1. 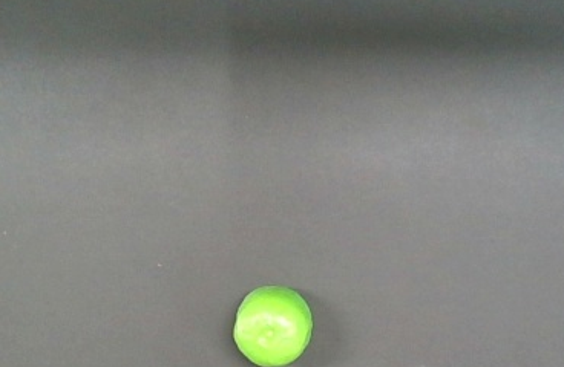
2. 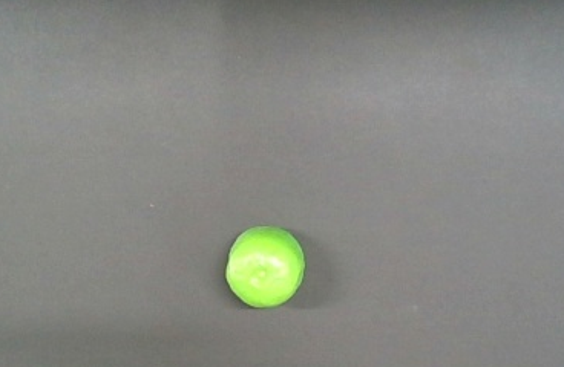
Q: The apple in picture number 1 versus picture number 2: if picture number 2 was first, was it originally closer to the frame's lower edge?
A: no
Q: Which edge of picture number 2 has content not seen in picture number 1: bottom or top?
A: bottom
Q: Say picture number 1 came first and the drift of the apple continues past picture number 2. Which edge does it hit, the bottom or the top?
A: the top
